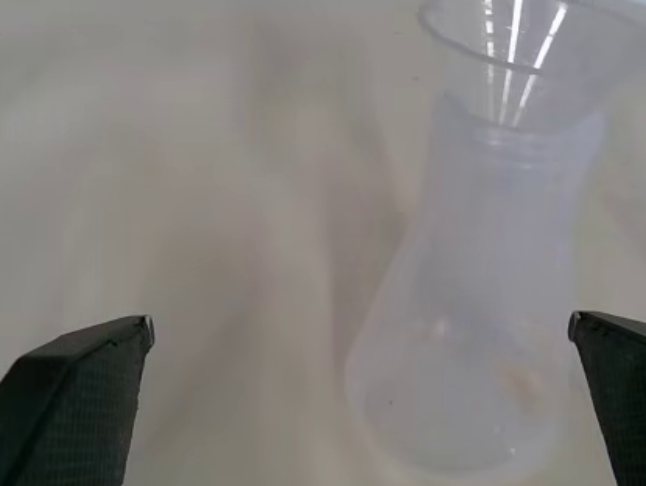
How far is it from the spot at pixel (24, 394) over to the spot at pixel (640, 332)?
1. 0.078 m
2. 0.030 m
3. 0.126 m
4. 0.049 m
1
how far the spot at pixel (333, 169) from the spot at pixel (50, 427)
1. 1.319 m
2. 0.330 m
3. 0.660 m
2
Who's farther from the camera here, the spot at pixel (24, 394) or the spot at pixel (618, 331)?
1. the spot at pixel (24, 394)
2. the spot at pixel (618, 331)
2
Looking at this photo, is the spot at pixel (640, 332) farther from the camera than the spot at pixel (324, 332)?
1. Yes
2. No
2
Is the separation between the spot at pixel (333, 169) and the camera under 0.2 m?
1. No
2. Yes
1
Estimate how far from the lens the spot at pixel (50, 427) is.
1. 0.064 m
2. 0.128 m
1
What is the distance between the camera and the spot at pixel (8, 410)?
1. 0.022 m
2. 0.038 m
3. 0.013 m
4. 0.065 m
4
